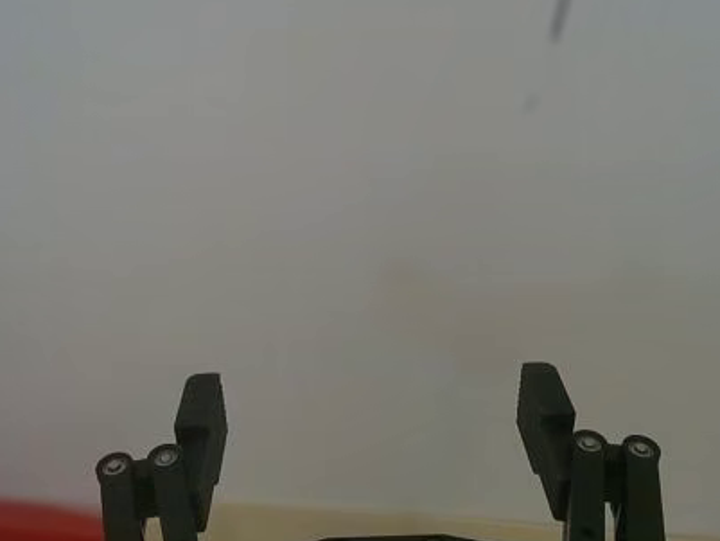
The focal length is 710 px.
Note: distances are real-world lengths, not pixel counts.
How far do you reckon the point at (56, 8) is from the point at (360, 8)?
about 11.5 centimetres
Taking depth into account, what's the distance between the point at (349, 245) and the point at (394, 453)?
about 11.2 centimetres
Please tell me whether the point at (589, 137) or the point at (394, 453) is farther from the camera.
the point at (394, 453)
